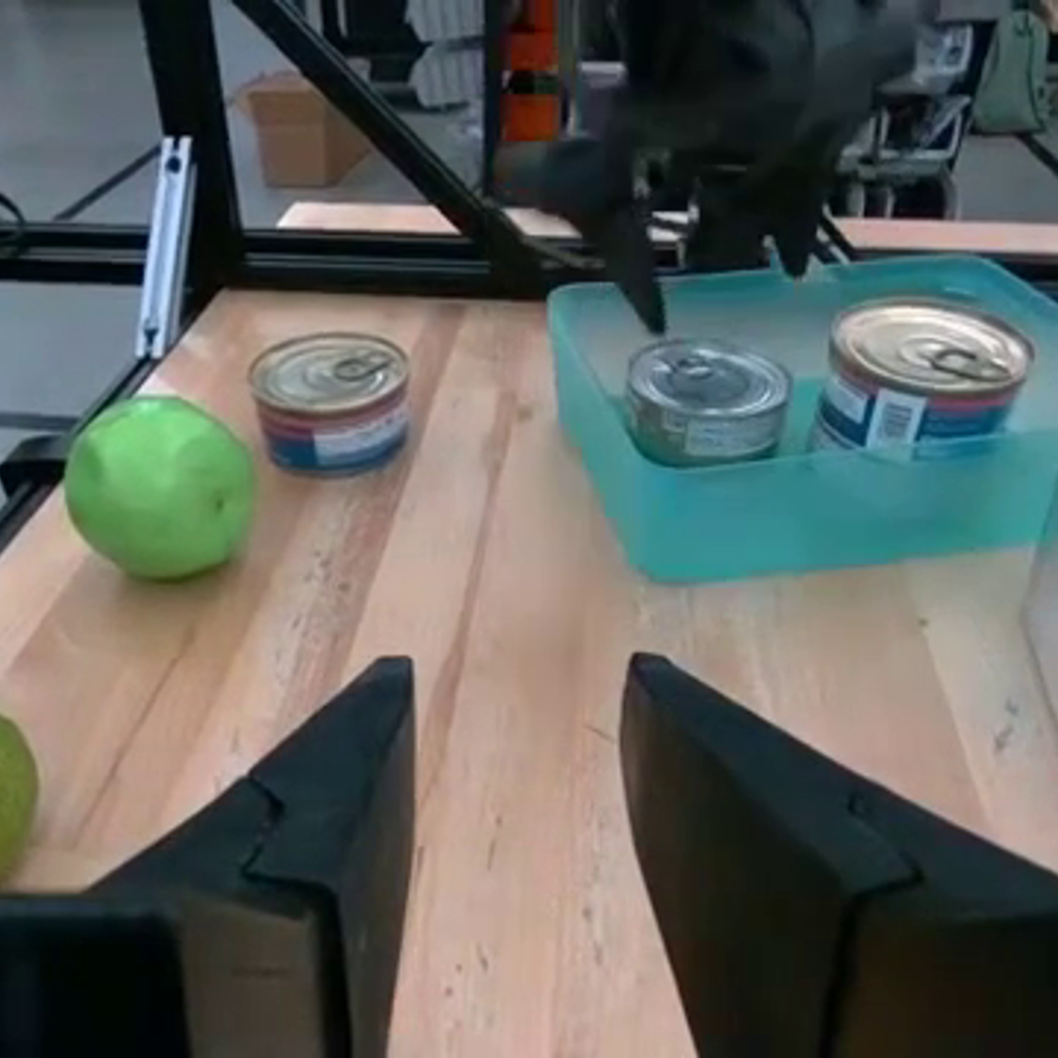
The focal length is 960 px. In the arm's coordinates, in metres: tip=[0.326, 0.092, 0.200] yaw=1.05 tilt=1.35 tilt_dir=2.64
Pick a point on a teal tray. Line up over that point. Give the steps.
Teal tray: at (818, 509)
Spot straight below the gripper: below the image
Error right in the image ≈ 0.149 m
Error up in the image ≈ 0.267 m
Image right, in the arm's axes = (cos(yaw), sin(yaw)) = (cos(1.05), sin(1.05)) = (0.498, 0.867)
Image up, in the arm's axes = (-sin(yaw), cos(yaw)) = (-0.867, 0.498)
Move = error right × image right + error up × image up = 0.149 × (0.498, 0.867) + 0.267 × (-0.867, 0.498) = (-0.157, 0.262) m
Target = tip + move = (0.326, 0.092) + (-0.157, 0.262) = (0.169, 0.354) m
Length of the move = √((-0.157)² + 0.262²) = 0.305 m
Already lined up (within 0.02 m)? 0.305 ≥ 0.02, so no
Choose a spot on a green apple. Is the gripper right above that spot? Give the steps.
Green apple: at (160, 468)
Spot straight below the gripper: below the image
Error right in the image ≈ -0.129 m
Error up in the image ≈ 0.266 m
Image right, in the arm's axes = (cos(yaw), sin(yaw)) = (cos(1.05), sin(1.05)) = (0.498, 0.867)
Image up, in the arm's axes = (-sin(yaw), cos(yaw)) = (-0.867, 0.498)
Move = error right × image right + error up × image up = -0.129 × (0.498, 0.867) + 0.266 × (-0.867, 0.498) = (-0.295, 0.021) m
Target = tip + move = (0.326, 0.092) + (-0.295, 0.021) = (0.031, 0.113) m
Length of the move = √((-0.295)² + 0.021²) = 0.296 m
Lined up (within 0.02 m)? 0.296 ≥ 0.02, so no
